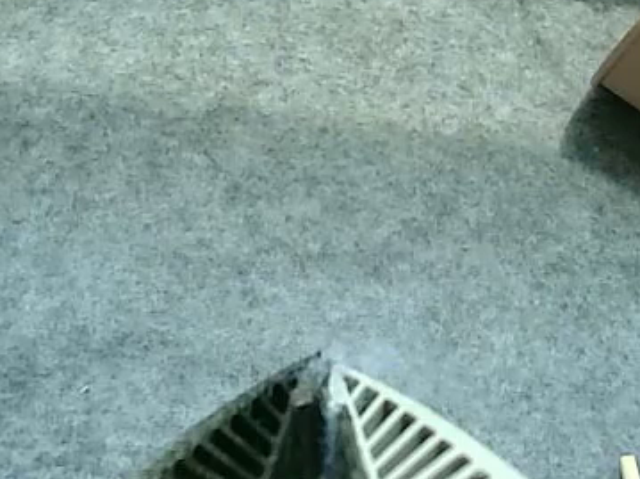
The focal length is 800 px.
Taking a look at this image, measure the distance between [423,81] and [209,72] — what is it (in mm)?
72

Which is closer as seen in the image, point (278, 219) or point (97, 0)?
point (278, 219)

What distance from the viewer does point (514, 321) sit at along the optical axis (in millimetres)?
234

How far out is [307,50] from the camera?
28.0cm

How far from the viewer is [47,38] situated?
10.71 inches

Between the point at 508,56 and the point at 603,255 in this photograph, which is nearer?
the point at 603,255

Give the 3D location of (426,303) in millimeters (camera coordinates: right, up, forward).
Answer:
(31, -19, 235)

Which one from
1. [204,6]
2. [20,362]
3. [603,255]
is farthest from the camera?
[204,6]

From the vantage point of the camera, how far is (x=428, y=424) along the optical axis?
0.11 m

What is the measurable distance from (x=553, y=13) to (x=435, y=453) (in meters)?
0.24

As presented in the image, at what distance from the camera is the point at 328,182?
9.96 inches

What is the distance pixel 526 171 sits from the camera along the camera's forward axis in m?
0.26

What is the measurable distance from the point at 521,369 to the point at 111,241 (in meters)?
0.12

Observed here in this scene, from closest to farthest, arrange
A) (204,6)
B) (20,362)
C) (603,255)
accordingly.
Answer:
1. (20,362)
2. (603,255)
3. (204,6)

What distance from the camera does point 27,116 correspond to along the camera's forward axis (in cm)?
25.6

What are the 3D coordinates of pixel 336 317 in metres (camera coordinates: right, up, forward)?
(0.005, -0.023, 0.230)

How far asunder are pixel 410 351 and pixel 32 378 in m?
0.10

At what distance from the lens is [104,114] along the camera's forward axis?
10.19 inches

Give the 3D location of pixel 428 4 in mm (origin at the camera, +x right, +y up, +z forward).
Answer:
(40, 86, 295)

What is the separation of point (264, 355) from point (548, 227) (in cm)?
9.9

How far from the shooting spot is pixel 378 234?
0.24 meters

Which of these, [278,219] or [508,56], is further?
[508,56]

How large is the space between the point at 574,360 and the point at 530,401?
0.02 meters
